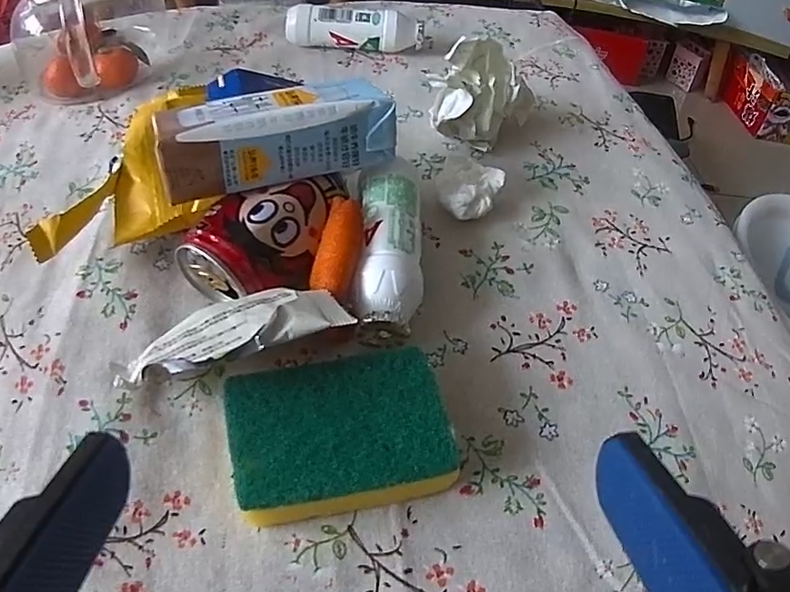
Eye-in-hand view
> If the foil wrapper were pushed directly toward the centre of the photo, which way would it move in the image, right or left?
right
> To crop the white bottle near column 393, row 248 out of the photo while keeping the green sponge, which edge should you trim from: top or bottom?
top
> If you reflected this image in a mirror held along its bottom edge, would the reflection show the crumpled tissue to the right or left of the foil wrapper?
right
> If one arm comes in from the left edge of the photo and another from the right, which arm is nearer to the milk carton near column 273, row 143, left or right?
left
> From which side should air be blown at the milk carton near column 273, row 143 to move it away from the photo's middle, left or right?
right
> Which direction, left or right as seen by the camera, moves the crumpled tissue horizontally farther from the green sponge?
right
